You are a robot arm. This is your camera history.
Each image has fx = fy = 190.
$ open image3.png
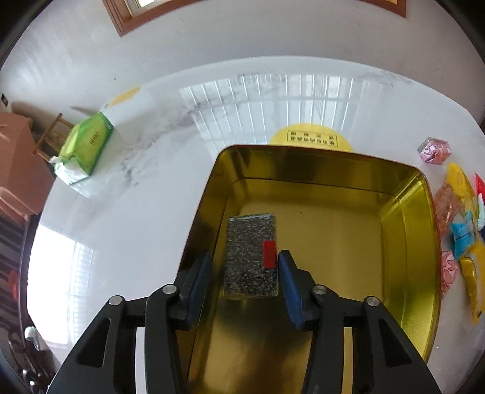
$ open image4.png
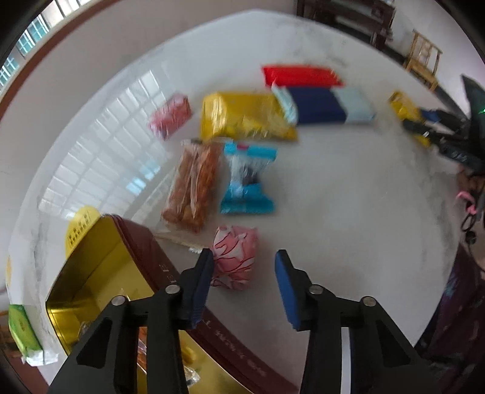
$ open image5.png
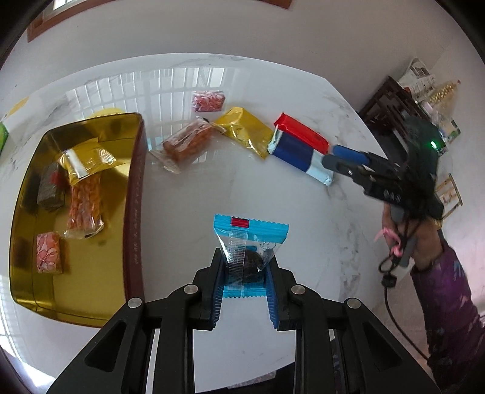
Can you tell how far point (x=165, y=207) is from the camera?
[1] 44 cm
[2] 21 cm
2

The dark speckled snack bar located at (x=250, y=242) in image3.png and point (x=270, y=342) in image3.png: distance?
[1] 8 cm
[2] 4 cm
1

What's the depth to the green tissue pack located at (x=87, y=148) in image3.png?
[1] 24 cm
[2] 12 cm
1

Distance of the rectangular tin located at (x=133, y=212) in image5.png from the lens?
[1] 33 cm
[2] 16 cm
2

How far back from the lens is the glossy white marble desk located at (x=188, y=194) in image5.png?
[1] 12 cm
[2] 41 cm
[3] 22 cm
3

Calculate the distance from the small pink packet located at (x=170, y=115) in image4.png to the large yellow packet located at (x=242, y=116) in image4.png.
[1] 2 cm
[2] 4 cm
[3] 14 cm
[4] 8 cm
4

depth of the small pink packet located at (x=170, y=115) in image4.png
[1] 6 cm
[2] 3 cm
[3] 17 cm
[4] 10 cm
3

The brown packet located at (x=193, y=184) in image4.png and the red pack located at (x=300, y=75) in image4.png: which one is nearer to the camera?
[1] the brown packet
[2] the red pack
1

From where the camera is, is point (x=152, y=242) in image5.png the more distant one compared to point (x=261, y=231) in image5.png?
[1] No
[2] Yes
2

